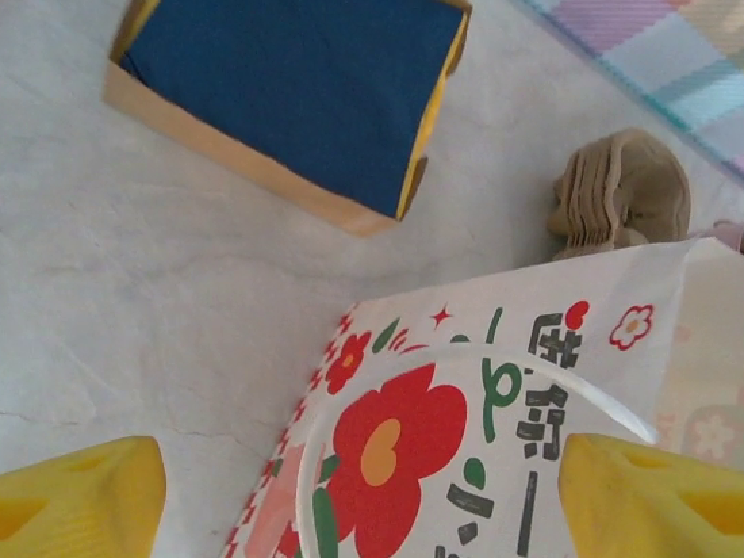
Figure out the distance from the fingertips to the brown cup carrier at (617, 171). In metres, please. 0.426 metres
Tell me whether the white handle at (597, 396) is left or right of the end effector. Right
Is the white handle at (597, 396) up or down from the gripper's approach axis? Down
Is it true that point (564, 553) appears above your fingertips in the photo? No
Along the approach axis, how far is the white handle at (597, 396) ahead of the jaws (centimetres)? 5.3 centimetres
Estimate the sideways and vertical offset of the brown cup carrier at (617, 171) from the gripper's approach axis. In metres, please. Right 0.219 metres, down 0.054 metres
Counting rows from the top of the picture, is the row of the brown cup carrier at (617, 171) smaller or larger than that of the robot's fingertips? Smaller
